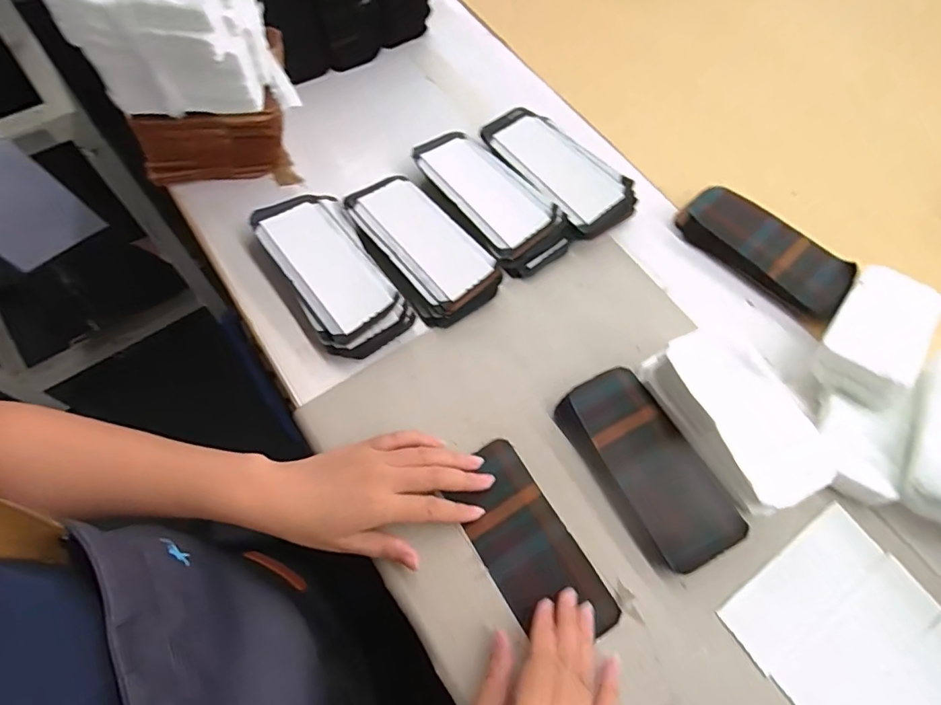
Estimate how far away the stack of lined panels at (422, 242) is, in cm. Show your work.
Edges: (374, 183), (476, 310)
Actual size ≈ 16.2 cm
Apparent size = sqrt((476 - 374)^2 + (310 - 183)^2) = 163 px
Focal length ≈ 510 px
Depth = focal length * actual size / apparent size = 510 * 16.2 / 163 = 50.7 cm
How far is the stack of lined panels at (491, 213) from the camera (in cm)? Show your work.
Edges: (433, 137), (553, 261)
Actual size ≈ 18.1 cm
Apparent size = sqrt((553 - 433)^2 + (261 - 137)^2) = 173 px
Depth = focal length * actual size / apparent size = 510 * 18.1 / 173 = 53.4 cm
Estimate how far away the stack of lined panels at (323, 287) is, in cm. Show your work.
Edges: (281, 201), (378, 350)
Actual size ≈ 17.0 cm
Apparent size = sqrt((378 - 281)^2 + (350 - 201)^2) = 178 px
Depth = focal length * actual size / apparent size = 510 * 17.0 / 178 = 48.7 cm
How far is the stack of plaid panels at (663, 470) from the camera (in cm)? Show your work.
Edges: (588, 380), (710, 561)
Actual size ≈ 18.3 cm
Apparent size = sqrt((710 - 588)^2 + (561 - 380)^2) = 218 px
Depth = focal length * actual size / apparent size = 510 * 18.3 / 218 = 42.8 cm
